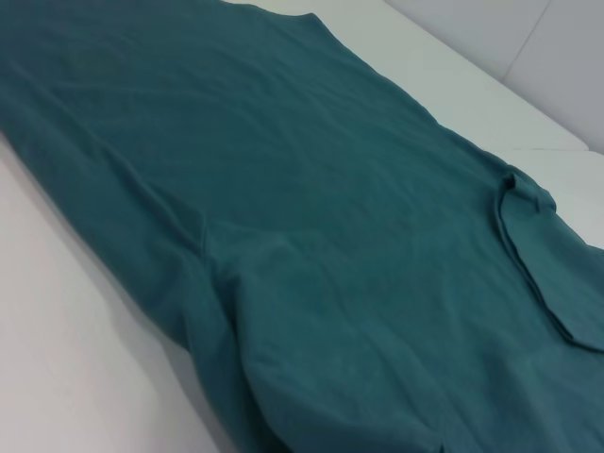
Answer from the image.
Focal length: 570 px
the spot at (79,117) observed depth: 38 cm
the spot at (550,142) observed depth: 78 cm
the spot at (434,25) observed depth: 105 cm
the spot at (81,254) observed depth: 29 cm
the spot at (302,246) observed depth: 36 cm
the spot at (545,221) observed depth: 52 cm
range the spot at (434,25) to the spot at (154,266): 91 cm
